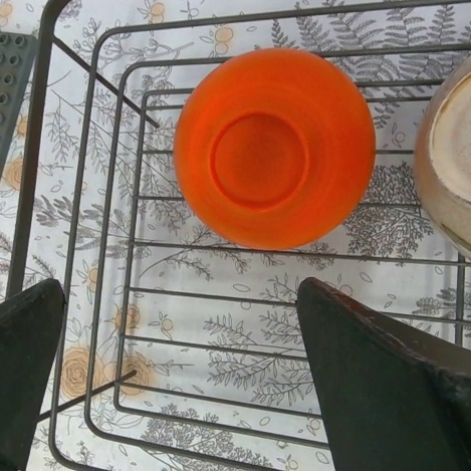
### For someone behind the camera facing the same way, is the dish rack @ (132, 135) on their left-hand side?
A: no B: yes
B

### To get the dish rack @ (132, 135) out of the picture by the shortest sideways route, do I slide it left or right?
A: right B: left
B

